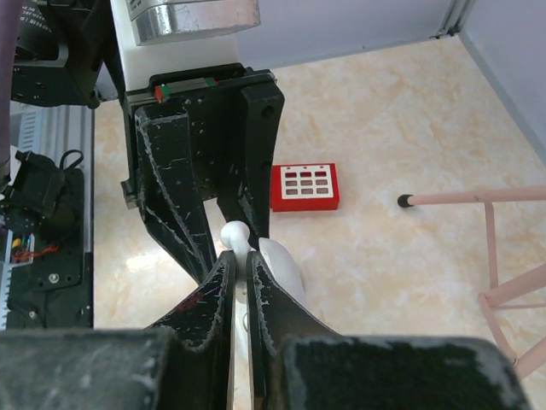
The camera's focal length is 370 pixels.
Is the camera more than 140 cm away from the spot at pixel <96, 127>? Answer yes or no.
no
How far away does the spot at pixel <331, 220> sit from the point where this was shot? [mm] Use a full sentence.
Measured from the camera, the spot at pixel <331, 220> is 551 mm away.
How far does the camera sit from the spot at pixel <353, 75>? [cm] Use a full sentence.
The spot at pixel <353, 75> is at a depth of 68.6 cm.
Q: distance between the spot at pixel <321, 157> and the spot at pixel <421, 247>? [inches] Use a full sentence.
As the crow flies, the spot at pixel <321, 157> to the spot at pixel <421, 247> is 8.0 in.
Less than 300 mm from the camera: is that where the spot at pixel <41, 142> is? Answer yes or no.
no
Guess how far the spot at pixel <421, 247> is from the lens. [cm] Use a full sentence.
Looking through the camera, the spot at pixel <421, 247> is about 53.2 cm away.
